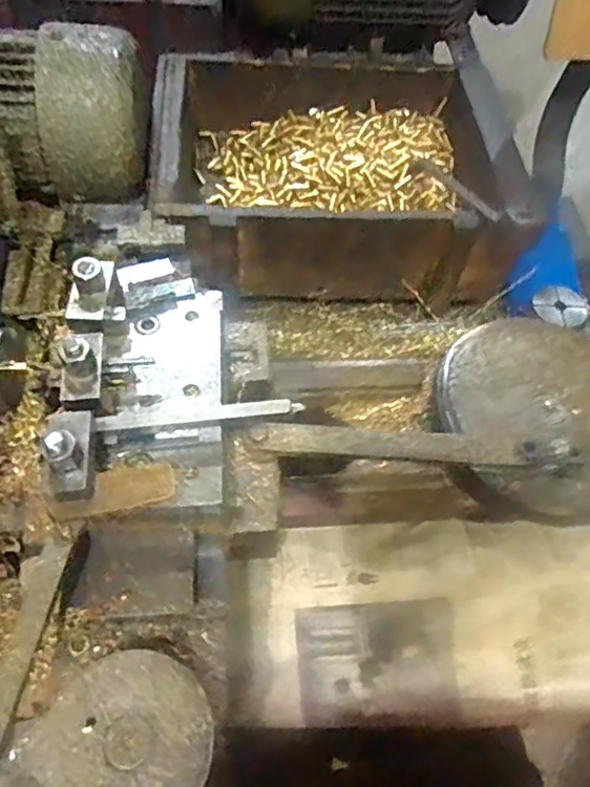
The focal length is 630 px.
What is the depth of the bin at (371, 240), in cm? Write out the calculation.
Opposite edges: (152, 203), (540, 220)
Actual size ≈ 48.2 cm
Size in pixels = √((540 - 152)² + (220 - 203)²) = 388 px
Distance = focal length × actual size / size in pixels = 630 × 48.2 / 388 = 78.3 cm
